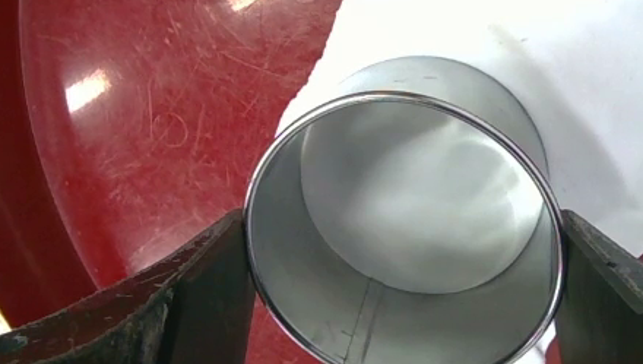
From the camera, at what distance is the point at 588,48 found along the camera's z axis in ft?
0.460

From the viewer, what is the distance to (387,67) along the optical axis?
142 millimetres

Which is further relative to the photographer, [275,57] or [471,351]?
[275,57]

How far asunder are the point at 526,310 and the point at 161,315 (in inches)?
3.35

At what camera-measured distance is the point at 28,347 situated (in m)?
0.080

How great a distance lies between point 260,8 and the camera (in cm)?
17.7

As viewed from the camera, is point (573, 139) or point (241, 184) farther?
point (241, 184)

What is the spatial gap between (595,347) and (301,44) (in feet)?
0.369

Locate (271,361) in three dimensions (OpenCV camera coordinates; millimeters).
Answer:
(-16, 61, 225)

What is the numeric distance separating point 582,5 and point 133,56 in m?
0.128

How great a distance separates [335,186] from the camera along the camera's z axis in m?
0.159

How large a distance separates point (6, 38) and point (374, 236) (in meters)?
0.122

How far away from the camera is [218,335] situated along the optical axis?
0.114 meters

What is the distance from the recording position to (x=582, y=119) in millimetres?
147

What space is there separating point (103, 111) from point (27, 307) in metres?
0.062

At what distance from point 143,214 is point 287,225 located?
0.076 m

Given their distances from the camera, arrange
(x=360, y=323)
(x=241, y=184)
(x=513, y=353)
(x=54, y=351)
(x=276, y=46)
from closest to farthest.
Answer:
(x=54, y=351) → (x=513, y=353) → (x=360, y=323) → (x=276, y=46) → (x=241, y=184)

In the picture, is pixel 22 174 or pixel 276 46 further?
pixel 22 174

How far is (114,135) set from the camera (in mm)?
207

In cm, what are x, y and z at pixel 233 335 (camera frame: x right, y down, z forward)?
(-1.6, 2.8, 12.4)

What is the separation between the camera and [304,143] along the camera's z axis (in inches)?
6.09

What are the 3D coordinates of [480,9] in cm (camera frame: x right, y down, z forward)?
(3.7, -4.0, 14.2)

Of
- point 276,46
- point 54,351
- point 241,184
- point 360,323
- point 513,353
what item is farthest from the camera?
point 241,184
